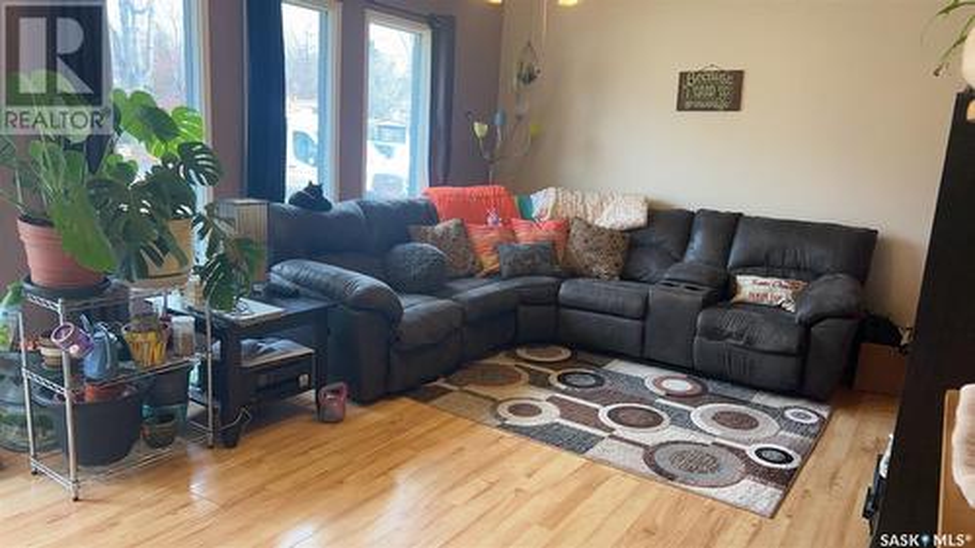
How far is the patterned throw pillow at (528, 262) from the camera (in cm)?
442.6
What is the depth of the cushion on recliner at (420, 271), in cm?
385.0
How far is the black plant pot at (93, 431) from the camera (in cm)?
250.2
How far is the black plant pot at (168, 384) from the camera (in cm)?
279.7
